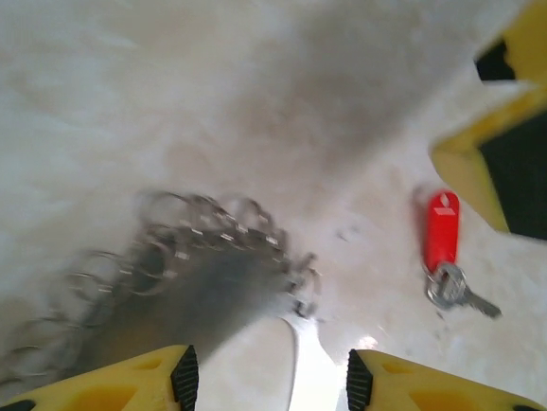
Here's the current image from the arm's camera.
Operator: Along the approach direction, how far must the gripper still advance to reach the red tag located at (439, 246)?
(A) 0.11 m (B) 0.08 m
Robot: A
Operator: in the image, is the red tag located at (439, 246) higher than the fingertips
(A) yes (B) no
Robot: A
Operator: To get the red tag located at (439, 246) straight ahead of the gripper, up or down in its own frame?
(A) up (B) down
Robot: B
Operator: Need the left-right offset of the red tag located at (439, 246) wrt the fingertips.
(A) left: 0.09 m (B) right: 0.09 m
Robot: B
